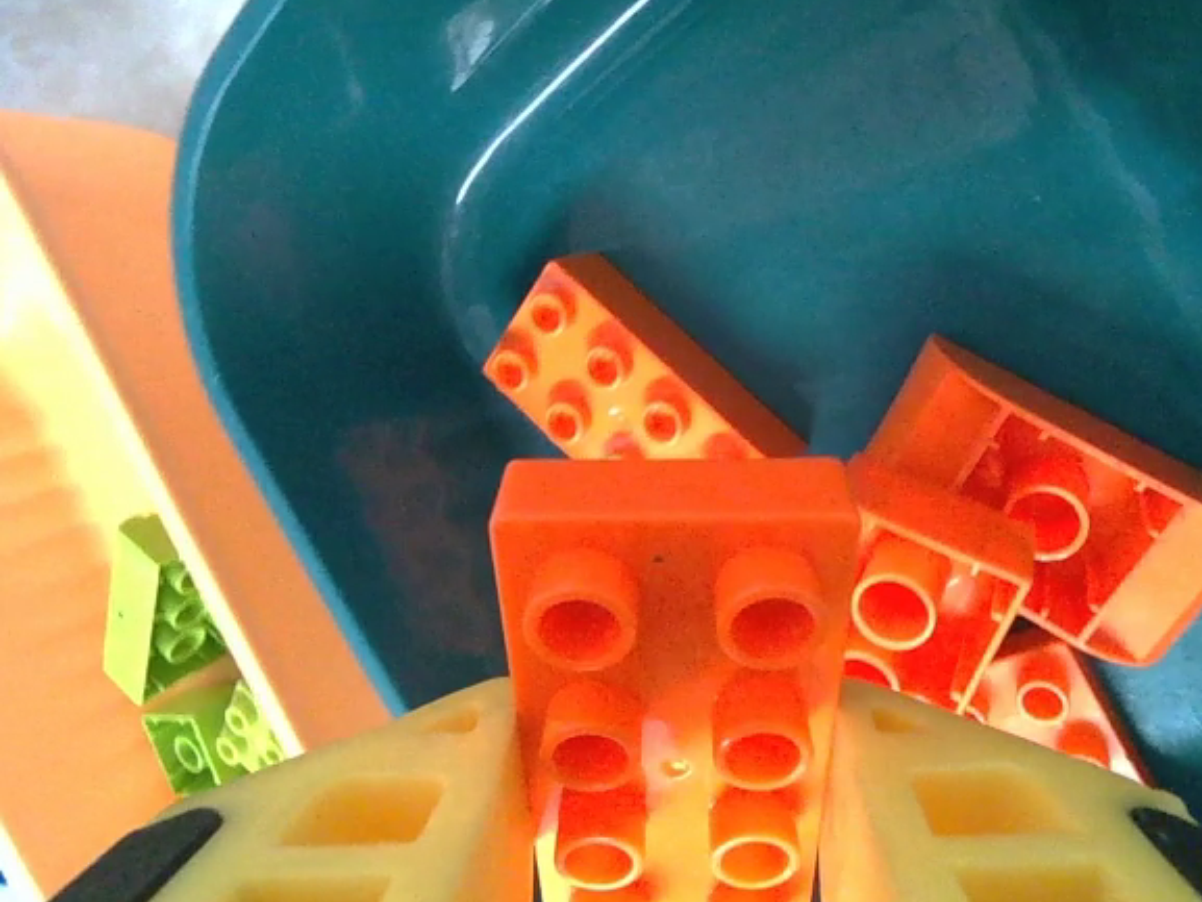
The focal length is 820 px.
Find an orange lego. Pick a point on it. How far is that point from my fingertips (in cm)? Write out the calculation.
Where the fingertips would meet: pixel (672, 722), depth: about 9.3 cm
Orange lego: pixel (678, 592), depth: about 7.1 cm
Forward = object depth - fingertip depth = 7.1 - 9.3 = -2.2 cm
Right of the fingertips: about 0.0 cm
Down from the fingertips: about -2.0 cm
Distance = sqrt(forward^2 + right^2 + down^2) = sqrt((-2.2)^2 + 0.0^2 + (-2.0)^2) = 3.0 cm
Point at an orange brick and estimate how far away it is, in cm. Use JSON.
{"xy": [1140, 538], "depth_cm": 13.1}
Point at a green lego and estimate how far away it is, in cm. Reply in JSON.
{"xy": [163, 638], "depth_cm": 25.8}
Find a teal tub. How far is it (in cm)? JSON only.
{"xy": [1025, 132], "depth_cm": 14.0}
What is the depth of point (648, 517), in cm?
6.9
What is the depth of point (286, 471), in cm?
15.5
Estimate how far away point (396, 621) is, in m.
0.159
